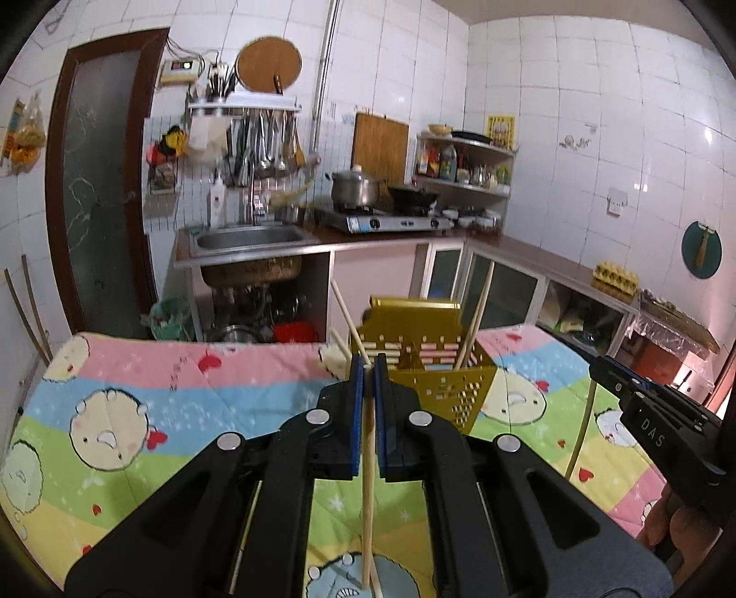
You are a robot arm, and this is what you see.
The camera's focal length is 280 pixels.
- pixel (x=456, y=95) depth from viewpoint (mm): 1869
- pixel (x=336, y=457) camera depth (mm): 66
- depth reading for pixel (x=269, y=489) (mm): 48
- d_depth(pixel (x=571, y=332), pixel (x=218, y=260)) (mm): 343
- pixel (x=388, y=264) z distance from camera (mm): 1410
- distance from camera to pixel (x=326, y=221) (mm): 1347
